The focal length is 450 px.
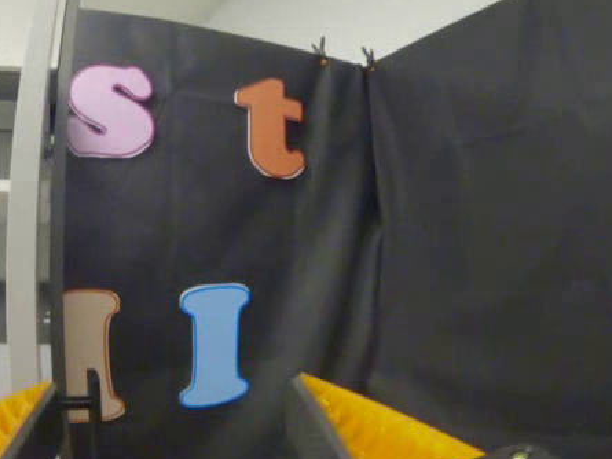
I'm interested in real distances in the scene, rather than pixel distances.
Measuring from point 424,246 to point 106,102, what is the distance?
31.28 inches

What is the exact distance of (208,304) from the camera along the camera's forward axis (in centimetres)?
87.1

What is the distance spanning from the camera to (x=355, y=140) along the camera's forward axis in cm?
114.7

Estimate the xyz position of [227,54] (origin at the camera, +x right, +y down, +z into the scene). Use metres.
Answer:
(-0.172, -0.489, 0.995)

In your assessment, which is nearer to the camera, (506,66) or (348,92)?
(506,66)

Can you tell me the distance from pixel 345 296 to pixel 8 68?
89.1 centimetres

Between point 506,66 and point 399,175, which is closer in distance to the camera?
point 506,66

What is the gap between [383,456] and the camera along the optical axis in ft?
0.349

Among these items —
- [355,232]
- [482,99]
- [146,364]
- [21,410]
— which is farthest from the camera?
[355,232]

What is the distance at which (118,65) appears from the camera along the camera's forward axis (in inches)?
32.27

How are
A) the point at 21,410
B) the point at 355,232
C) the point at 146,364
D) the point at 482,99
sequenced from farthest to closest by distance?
the point at 355,232 > the point at 482,99 > the point at 146,364 > the point at 21,410

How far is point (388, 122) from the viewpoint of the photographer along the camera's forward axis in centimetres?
114.8

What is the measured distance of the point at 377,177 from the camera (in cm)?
115.6

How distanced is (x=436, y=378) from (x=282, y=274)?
17.93 inches

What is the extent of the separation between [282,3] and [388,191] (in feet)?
4.021

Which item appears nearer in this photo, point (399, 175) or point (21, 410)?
point (21, 410)

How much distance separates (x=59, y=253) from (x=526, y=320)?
839 millimetres

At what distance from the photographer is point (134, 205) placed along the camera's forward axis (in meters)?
0.803

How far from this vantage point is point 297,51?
3.723 feet

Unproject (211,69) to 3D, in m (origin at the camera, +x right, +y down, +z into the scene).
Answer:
(-0.206, -0.427, 0.954)

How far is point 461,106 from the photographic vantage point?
981mm

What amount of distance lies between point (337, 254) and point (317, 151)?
285 mm

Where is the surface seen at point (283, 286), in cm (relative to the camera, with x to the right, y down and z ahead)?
(-4.6, 14.4, 98.4)
